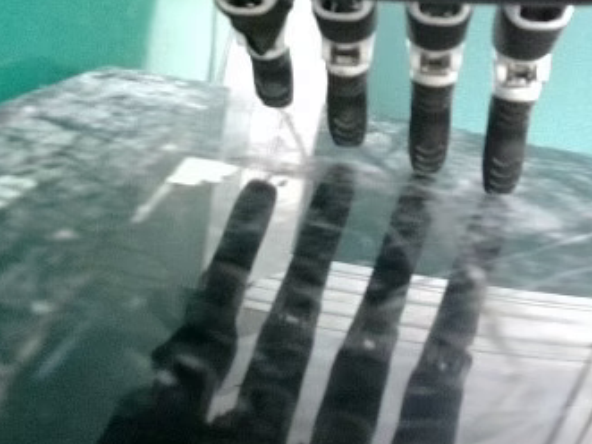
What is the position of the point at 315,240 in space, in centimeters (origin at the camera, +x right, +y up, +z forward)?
(0.5, -0.5, 17.7)

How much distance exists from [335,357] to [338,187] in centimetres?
10.3

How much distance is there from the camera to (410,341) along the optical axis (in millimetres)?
136

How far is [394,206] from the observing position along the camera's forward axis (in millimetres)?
215

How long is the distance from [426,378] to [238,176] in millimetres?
109

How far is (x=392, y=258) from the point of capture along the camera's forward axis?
6.87 inches

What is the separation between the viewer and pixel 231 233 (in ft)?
0.56

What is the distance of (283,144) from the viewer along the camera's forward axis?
0.852ft

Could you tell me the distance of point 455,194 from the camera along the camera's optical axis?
243 millimetres

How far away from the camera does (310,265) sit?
0.16m

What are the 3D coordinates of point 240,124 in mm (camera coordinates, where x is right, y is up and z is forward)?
(-22, 38, 278)

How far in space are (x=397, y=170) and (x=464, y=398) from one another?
14.4 cm

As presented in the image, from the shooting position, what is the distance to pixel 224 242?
16.6 centimetres

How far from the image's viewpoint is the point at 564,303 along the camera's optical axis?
166 mm

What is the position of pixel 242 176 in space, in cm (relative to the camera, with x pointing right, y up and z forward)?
(-1.6, 1.4, 21.5)
